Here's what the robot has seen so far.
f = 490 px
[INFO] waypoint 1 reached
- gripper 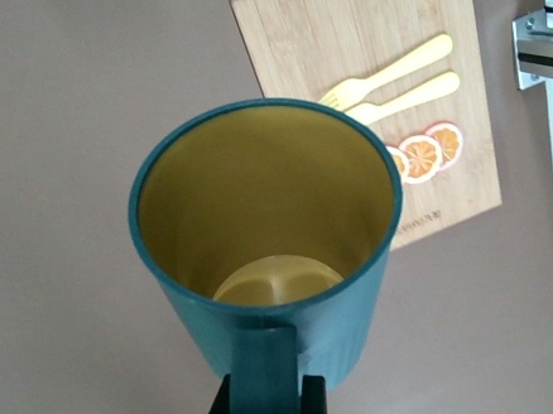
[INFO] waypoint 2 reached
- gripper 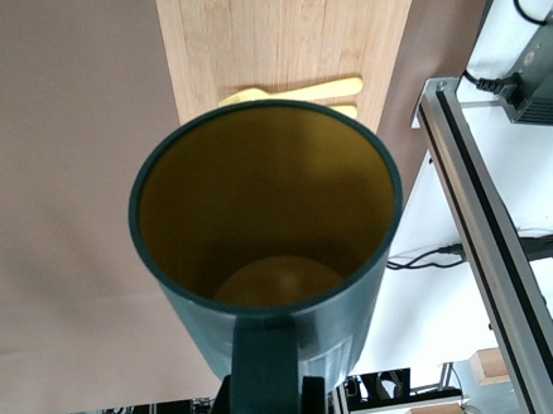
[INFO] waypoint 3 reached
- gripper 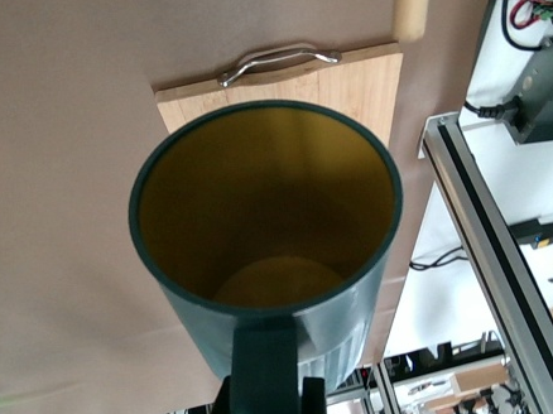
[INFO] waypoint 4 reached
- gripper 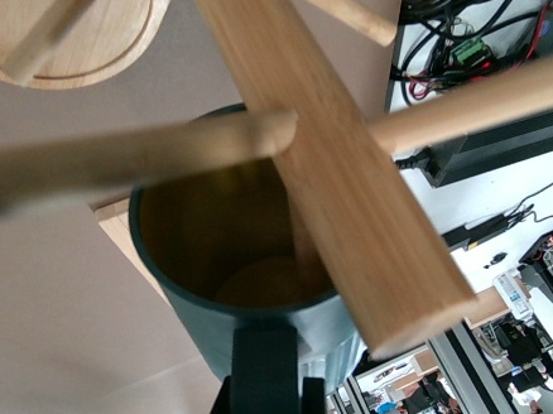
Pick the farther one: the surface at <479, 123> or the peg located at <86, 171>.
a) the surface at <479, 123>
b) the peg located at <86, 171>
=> a
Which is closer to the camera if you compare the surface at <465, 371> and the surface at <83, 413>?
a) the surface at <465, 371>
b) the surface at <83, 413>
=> a
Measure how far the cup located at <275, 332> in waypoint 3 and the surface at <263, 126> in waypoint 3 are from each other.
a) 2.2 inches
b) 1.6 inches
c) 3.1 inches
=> c
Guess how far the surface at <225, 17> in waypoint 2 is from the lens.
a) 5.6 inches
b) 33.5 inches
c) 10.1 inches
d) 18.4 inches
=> d
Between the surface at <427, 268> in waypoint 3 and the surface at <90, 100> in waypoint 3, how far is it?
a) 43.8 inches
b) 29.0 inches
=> b
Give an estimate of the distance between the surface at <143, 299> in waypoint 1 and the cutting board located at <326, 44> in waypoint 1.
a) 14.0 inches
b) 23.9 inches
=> a
